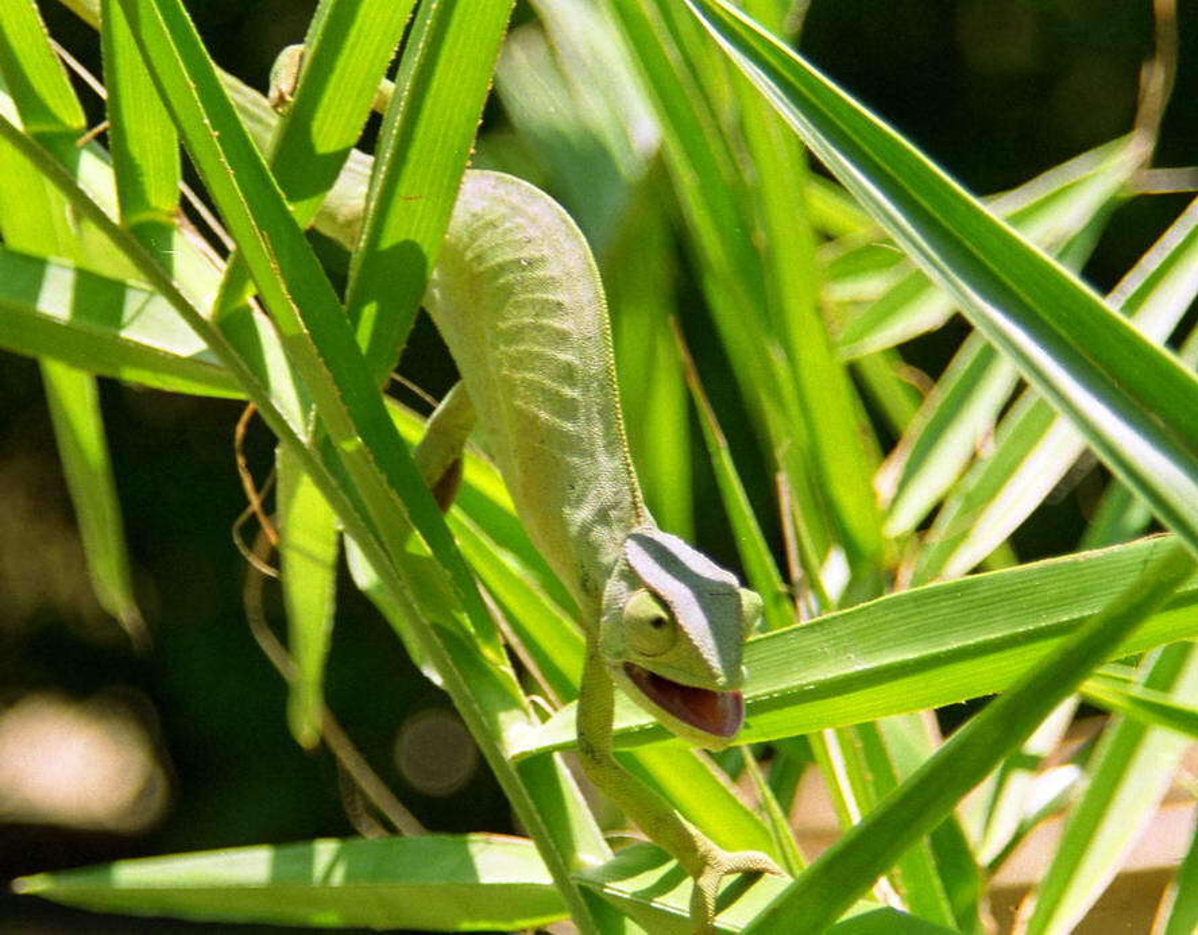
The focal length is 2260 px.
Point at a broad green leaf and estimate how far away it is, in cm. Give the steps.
Pixel: (328, 883)
Endpoints: (16, 887), (551, 883)
Size in pixels = √((551 - 16)² + (887 - 883)²) = 535 px
Actual size ≈ 7.9 cm
Distance from the camera = focal length × actual size / size in pixels = 2260 × 7.9 / 535 = 33.4 cm
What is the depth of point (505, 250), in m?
0.347
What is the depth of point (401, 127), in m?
0.297
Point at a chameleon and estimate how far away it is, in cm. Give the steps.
Pixel: (580, 491)
Endpoints: (297, 46), (708, 930)
Size in pixels = √((708 - 297)² + (930 - 46)²) = 975 px
Actual size ≈ 14.2 cm
Distance from the camera = focal length × actual size / size in pixels = 2260 × 14.2 / 975 = 32.9 cm
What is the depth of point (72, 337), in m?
0.331
